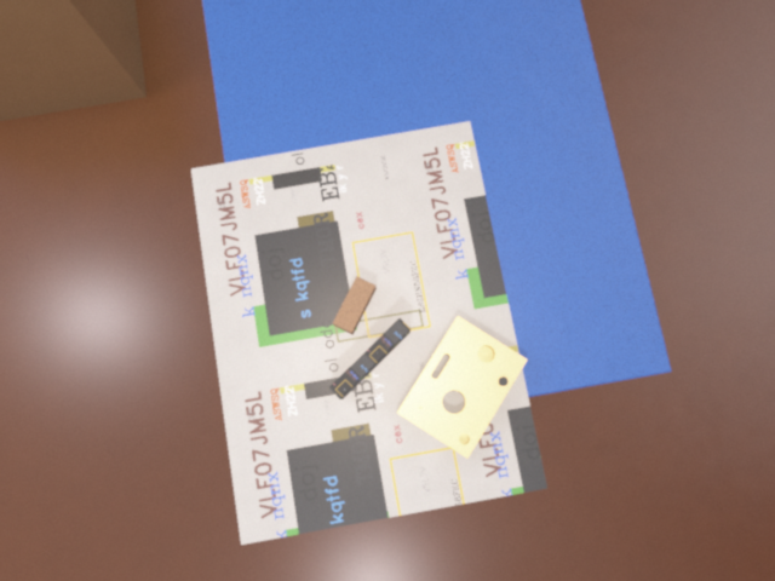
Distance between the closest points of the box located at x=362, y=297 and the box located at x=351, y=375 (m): 0.03
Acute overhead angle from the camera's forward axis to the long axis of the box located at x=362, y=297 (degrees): 29
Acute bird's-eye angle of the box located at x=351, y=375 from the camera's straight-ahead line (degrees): 48
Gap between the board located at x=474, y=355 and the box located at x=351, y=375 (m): 0.05
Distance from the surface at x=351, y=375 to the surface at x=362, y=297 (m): 0.12
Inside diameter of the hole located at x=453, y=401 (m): 0.03
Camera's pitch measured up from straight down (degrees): 10
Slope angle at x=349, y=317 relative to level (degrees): 1
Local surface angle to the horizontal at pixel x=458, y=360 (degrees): 0
